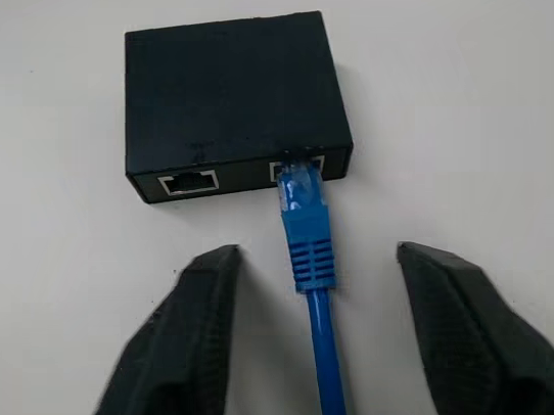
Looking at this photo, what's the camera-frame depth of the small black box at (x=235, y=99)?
Roughly 0.103 meters
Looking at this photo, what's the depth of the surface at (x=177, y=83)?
Roughly 0.104 meters
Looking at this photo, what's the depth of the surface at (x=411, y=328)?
Roughly 0.099 meters
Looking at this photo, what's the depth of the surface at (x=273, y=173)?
Roughly 0.105 meters
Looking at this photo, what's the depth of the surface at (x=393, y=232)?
Roughly 0.109 meters
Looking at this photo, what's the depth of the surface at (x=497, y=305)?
Roughly 0.066 meters
